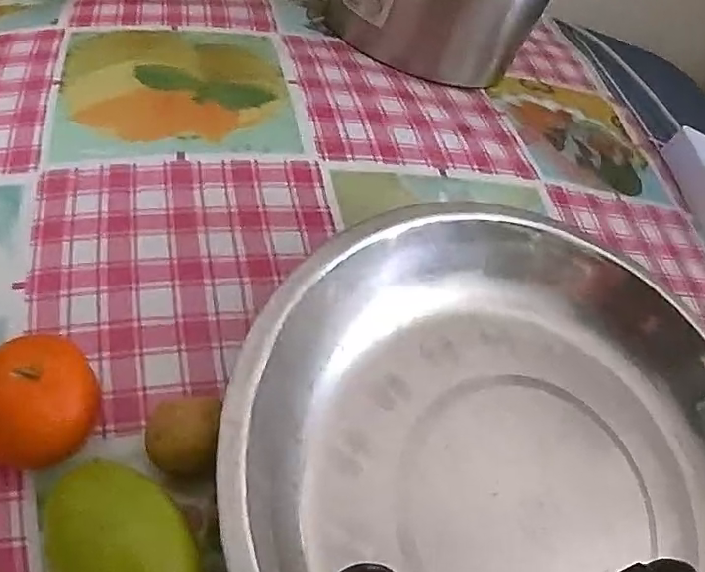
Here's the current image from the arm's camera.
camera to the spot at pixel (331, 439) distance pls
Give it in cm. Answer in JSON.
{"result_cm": 19.0}
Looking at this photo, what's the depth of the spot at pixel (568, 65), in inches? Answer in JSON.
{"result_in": 17.2}
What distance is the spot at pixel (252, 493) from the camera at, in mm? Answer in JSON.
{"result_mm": 145}
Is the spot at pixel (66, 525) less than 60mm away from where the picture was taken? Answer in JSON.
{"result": false}
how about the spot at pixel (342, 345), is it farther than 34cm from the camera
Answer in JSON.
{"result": false}
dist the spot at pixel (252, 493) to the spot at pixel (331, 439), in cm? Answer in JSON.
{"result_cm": 4.9}
